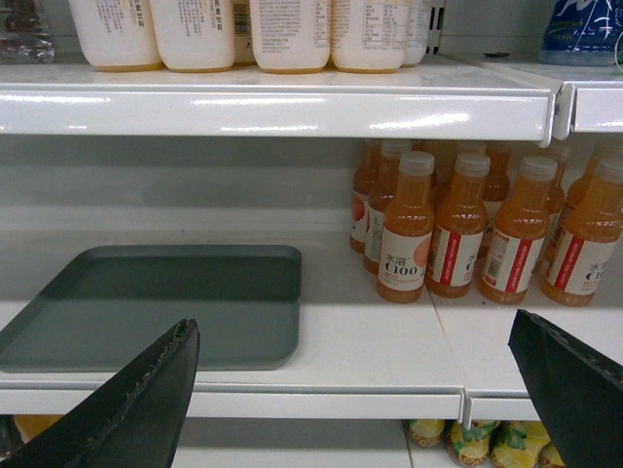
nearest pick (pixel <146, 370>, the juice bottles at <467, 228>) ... pixel <146, 370>
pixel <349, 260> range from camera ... 610 millimetres
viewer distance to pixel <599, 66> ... 380 millimetres
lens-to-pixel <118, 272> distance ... 580 millimetres
